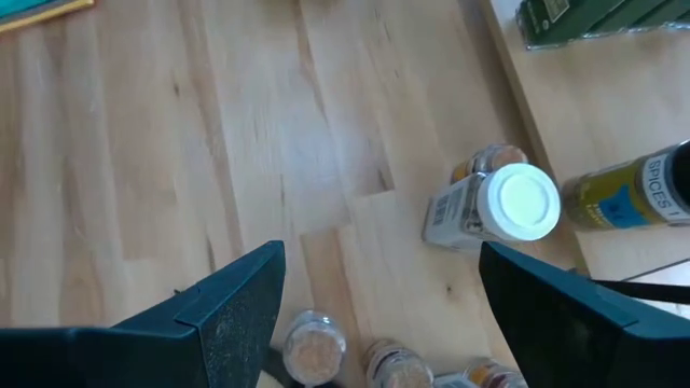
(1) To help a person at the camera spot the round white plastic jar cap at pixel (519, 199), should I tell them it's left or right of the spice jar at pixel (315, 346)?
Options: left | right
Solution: right
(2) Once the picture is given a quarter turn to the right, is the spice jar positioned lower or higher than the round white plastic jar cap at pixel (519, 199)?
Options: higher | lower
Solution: higher
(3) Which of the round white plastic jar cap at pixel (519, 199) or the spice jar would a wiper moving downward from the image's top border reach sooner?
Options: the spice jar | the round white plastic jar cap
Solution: the round white plastic jar cap
